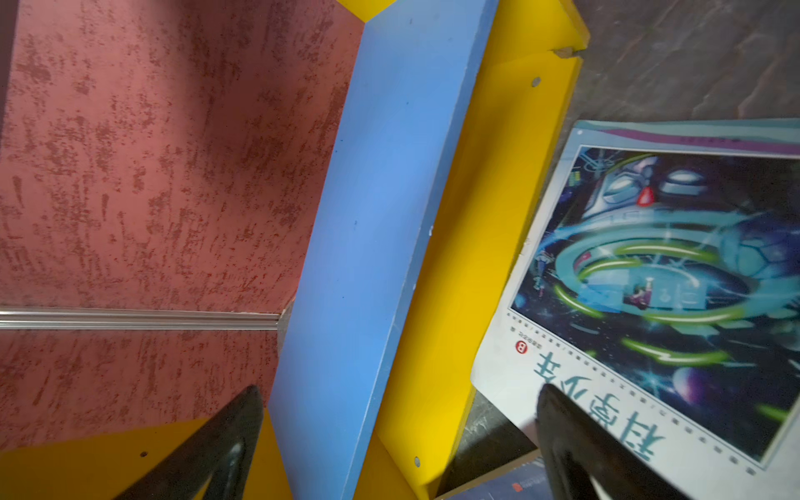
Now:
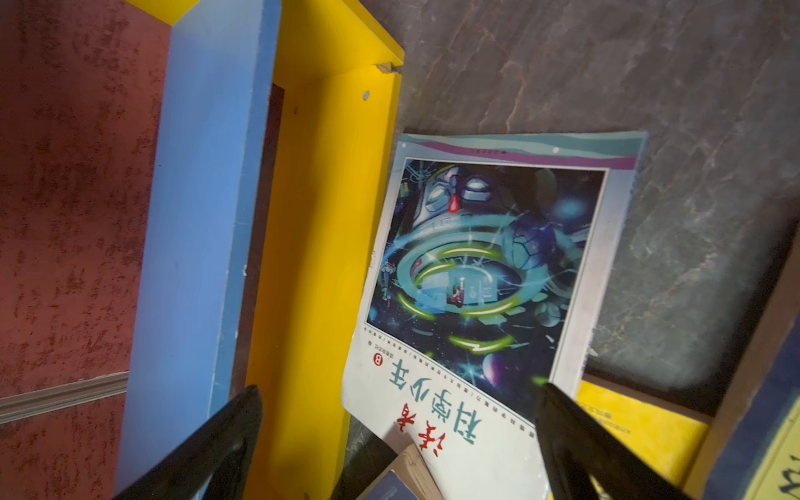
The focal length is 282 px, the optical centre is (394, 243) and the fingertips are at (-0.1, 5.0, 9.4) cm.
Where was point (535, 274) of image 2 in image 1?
[776, 286]
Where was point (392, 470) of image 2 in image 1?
[532, 462]
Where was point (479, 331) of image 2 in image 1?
[671, 339]
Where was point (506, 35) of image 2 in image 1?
[752, 4]
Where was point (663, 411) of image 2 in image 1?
out of view
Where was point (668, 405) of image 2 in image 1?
out of view
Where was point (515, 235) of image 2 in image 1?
[744, 237]
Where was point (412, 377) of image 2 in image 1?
[564, 372]
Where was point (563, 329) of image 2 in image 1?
out of view
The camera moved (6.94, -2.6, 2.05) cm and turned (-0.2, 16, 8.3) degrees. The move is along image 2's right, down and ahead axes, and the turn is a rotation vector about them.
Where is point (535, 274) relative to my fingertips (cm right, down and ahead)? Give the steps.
In image 1: (776, 286)
Lens distortion: small
Corrected for the turn = (776, 286) rotated by (0.2, -16, -8.3) degrees = (612, 237)
Shift in x = 612 - 535 = 77 px
Pixels from centre = 612 - 394 = 218 px
Depth = (focal length * move right - pixels from centre * move ahead) / shift = (282 * 6.94 - 218 * 2.05) / 77 = (1957.08 - 446.9) / 77 = 1510.18 / 77 = 19.6 cm
Right of the camera = (x - centre x) * depth / focal length = (535 - 394) * 19.6 / 282 = 9.8 cm
Down from the camera = (y - centre y) * depth / focal length = (274 - 243) * 19.6 / 282 = 2.2 cm
Offset = (right, down, depth) - fingertips = (9.8, 2.2, 19.6) - (-0.1, 5.0, 9.4) = (9.9, -2.8, 10.2) cm
If I closed now, would that point be between the fingertips? no
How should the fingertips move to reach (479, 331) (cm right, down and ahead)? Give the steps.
In image 1: (671, 339)
Lens distortion: small
Corrected for the turn = (671, 339) rotated by (0.2, -16, -8.3) degrees = (555, 292)
Shift in x = 555 - 479 = 76 px
Pixels from centre = 555 - 394 = 161 px
Depth = (focal length * move right - pixels from centre * move ahead) / shift = (282 * 6.94 - 161 * 2.05) / 76 = (1957.08 - 330.05) / 76 = 1627.03 / 76 = 21.4 cm
Right of the camera ~ 6.4 cm
Down from the camera ~ 6.3 cm
Offset = (right, down, depth) - fingertips = (6.4, 6.3, 21.4) - (-0.1, 5.0, 9.4) = (6.5, 1.3, 12.0) cm
If I closed now, would that point be between the fingertips? no
